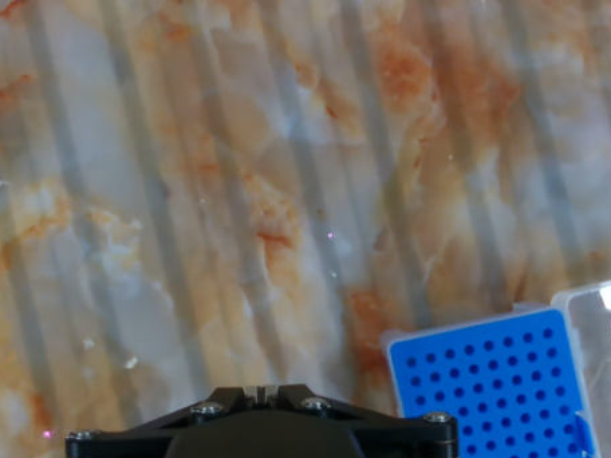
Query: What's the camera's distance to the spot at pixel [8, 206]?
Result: Approx. 31.0 centimetres.
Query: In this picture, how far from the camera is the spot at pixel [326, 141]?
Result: Approx. 31.7 centimetres.
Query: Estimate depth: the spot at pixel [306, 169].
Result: Approx. 31.6 centimetres.
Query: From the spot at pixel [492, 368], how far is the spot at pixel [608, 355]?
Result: Approx. 7.6 centimetres.
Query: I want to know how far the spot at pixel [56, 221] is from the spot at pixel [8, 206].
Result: Approx. 2.7 centimetres.
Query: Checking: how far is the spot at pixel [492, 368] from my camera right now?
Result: Approx. 28.4 centimetres.
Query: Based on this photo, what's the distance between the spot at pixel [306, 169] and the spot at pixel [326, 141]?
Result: Approx. 1.8 centimetres.
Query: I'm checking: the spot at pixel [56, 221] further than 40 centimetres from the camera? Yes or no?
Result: No.
